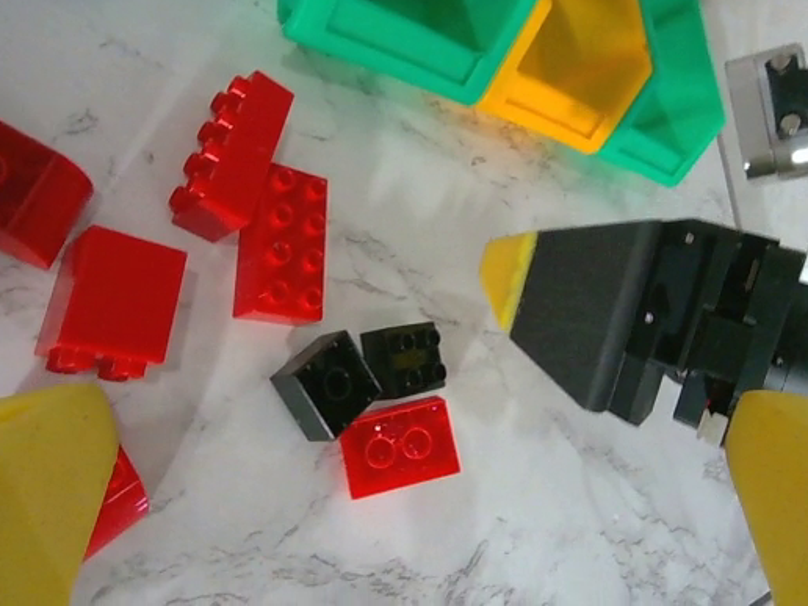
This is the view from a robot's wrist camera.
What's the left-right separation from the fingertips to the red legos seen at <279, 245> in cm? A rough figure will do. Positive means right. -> -6
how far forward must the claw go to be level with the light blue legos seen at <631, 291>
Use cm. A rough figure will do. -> Not found.
